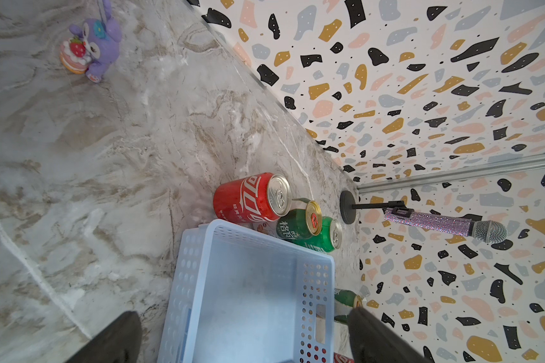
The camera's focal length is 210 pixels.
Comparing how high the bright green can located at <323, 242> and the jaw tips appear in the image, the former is higher.
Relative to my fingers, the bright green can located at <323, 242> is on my right.
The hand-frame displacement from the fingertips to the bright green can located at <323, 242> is 14.5 centimeters right, 15.7 centimeters down and 25.3 centimeters forward.
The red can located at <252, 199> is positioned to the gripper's right.
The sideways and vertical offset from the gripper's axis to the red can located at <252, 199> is 1.2 centimeters right and 4.3 centimeters down.
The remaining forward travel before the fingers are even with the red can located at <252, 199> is 19.4 centimeters.
